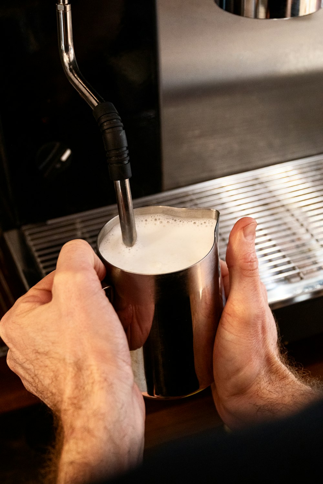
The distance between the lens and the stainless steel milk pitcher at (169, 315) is 20.7 in.
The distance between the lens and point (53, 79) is 28.0 in.
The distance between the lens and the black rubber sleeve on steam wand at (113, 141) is 21.5 in.
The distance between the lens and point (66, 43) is 25.0 in.
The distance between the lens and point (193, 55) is 30.5 in.
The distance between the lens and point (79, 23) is 27.2 in.
